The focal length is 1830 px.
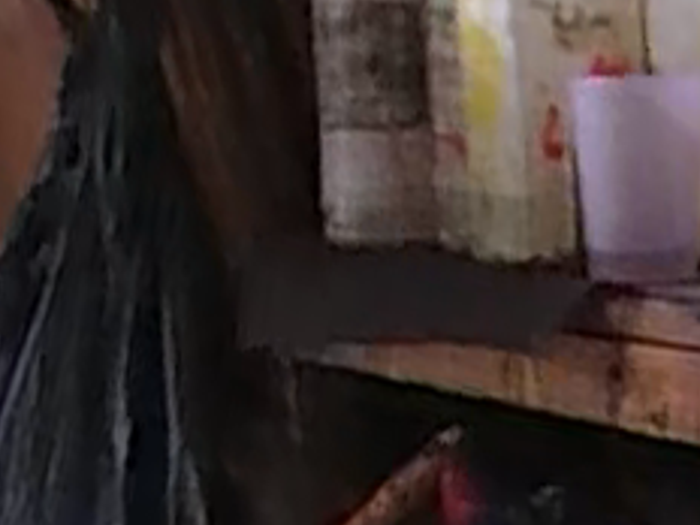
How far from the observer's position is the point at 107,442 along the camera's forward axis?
128.0 cm

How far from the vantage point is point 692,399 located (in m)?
0.875

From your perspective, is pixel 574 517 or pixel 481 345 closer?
pixel 481 345

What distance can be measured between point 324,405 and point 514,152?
0.236m

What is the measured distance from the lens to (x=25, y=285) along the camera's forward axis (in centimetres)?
128.8

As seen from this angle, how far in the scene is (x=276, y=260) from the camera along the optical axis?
1.231 meters

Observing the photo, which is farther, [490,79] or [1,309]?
[1,309]

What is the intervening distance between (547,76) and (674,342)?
0.727 feet

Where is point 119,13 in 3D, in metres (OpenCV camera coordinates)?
(-0.153, -0.166, 1.246)

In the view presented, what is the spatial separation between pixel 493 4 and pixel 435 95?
0.082 m

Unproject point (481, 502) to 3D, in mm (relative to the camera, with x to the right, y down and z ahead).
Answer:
(85, 155, 1177)

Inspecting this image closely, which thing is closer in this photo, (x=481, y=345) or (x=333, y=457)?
(x=481, y=345)

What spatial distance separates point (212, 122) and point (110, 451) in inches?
9.72

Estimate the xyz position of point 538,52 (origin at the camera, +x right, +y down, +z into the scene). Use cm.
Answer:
(10.9, -12.1, 105.4)

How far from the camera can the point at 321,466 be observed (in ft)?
4.029

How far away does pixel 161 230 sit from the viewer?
4.124 ft

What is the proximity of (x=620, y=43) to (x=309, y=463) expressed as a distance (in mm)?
367

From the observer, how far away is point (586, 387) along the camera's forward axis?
94.1 centimetres

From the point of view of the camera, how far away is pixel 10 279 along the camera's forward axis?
130.6 cm

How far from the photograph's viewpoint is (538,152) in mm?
1064

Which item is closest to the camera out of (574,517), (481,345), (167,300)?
(481,345)

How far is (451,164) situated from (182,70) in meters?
0.273

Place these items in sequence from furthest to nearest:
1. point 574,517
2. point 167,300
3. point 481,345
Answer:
point 167,300 → point 574,517 → point 481,345
